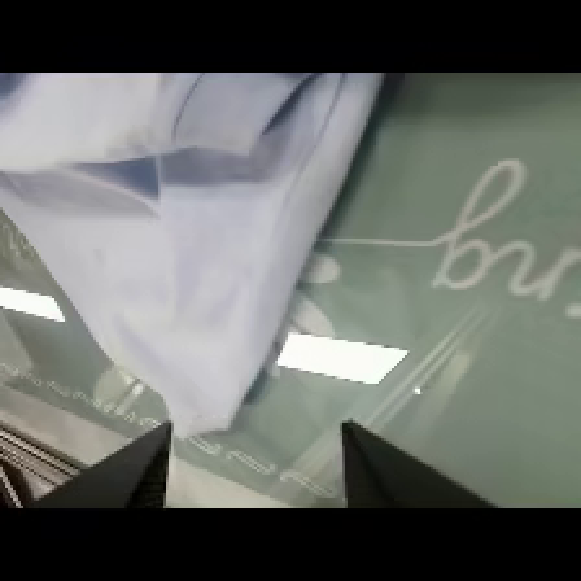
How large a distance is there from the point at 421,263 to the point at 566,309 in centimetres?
4.3

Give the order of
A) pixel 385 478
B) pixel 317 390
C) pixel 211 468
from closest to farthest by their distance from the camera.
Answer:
pixel 385 478, pixel 317 390, pixel 211 468

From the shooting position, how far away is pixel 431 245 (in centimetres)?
18.1

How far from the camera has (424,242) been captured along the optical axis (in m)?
0.18

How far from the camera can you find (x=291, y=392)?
257 mm

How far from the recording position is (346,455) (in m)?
0.19

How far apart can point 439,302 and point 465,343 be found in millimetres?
16

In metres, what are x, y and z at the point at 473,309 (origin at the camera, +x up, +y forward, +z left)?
(0.004, 0.182, -0.068)

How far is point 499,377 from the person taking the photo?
0.610ft

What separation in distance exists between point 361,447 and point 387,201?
7.5 centimetres

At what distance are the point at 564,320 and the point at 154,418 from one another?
0.821 feet

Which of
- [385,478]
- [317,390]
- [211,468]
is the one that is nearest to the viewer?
[385,478]

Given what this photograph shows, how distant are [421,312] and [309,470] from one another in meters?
0.11

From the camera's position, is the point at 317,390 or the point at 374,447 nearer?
the point at 374,447

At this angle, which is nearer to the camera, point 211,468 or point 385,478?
point 385,478

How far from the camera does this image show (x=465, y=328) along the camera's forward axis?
7.34 inches

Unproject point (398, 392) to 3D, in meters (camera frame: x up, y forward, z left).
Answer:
(-0.025, 0.217, -0.053)

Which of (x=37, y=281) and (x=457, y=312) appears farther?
(x=37, y=281)

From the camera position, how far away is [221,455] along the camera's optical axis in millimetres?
321

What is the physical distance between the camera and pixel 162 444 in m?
0.18

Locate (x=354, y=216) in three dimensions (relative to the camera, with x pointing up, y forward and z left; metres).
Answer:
(0.035, 0.194, -0.033)

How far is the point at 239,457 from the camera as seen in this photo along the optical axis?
1.018ft
